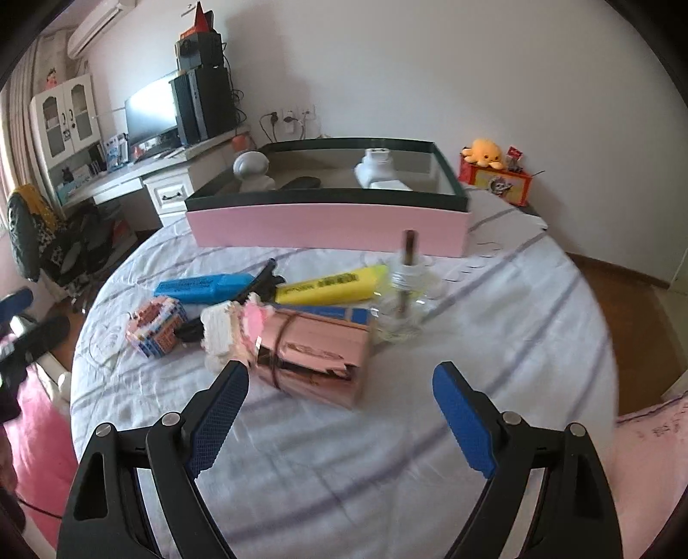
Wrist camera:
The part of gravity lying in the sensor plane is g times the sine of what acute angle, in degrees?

50°

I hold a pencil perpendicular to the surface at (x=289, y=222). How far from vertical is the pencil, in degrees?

89°

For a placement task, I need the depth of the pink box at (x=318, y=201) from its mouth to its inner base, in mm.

48 millimetres

